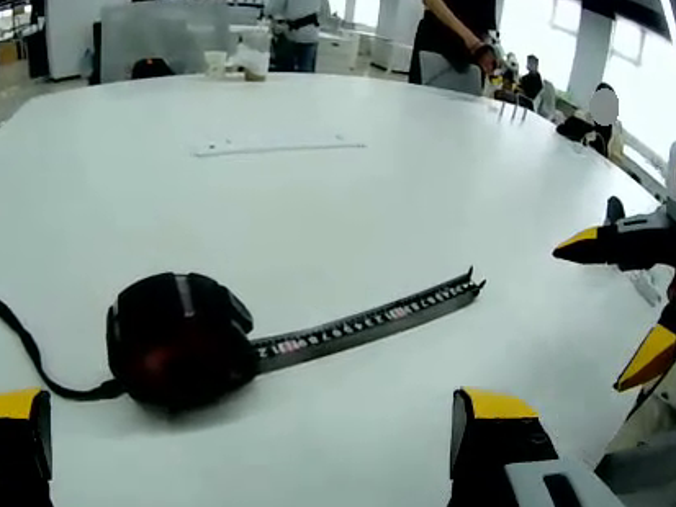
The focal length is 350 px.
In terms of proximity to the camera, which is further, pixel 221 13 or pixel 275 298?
pixel 221 13

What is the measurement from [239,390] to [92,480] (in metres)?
0.12

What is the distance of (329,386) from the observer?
243mm

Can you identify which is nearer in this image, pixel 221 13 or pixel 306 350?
pixel 306 350

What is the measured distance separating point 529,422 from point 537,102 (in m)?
4.89

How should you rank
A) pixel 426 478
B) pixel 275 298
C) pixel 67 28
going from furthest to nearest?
1. pixel 67 28
2. pixel 275 298
3. pixel 426 478

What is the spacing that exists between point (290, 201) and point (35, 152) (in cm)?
47.5

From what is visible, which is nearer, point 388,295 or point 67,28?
point 388,295

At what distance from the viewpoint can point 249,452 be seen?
0.19 metres

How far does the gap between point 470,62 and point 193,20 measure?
1.23 m

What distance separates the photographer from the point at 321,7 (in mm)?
2446

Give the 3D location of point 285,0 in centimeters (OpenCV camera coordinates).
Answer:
(-32.0, -208.7, 229.9)

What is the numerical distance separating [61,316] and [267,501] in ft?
0.73

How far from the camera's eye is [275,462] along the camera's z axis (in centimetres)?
19.1

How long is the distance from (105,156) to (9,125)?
0.44 metres

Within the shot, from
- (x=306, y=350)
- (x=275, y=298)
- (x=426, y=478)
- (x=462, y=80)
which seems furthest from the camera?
(x=462, y=80)

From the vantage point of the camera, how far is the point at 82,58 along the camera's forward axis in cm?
356.1

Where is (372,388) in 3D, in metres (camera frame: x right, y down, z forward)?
(0.029, 0.101, 0.249)

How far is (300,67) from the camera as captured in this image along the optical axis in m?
2.70

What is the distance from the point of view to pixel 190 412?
201 mm

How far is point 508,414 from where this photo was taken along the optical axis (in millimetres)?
89

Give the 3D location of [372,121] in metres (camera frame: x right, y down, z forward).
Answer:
(0.088, -0.298, 0.756)

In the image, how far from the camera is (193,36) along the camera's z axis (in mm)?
945
